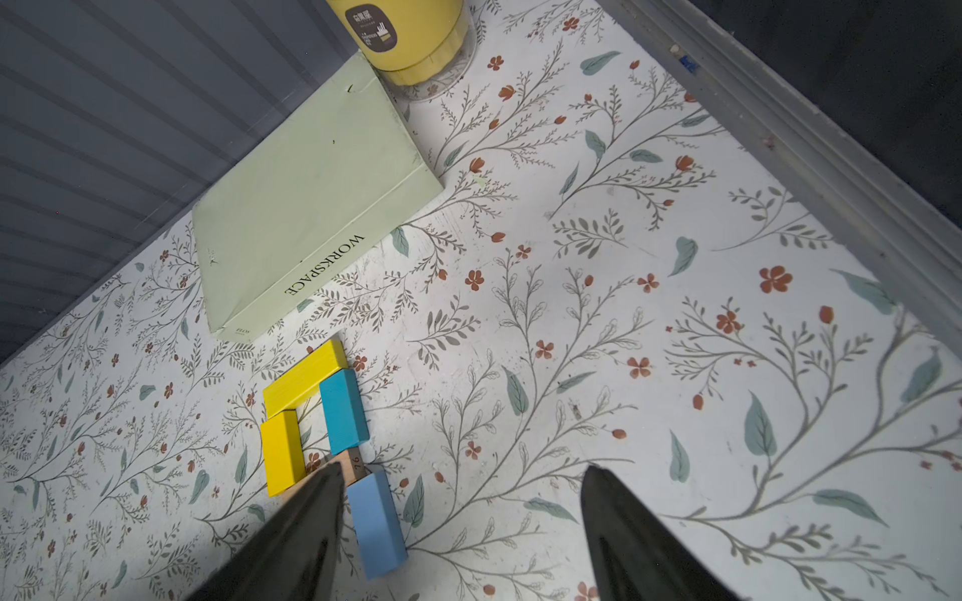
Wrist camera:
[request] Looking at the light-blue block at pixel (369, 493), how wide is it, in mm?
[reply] Best guess: 33mm.
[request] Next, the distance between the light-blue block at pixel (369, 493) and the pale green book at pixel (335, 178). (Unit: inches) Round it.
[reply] About 10in apart.
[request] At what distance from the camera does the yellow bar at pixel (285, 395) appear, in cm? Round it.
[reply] Close to 32cm.
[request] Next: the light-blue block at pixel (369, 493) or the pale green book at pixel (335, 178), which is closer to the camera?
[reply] The light-blue block, by the look of it.
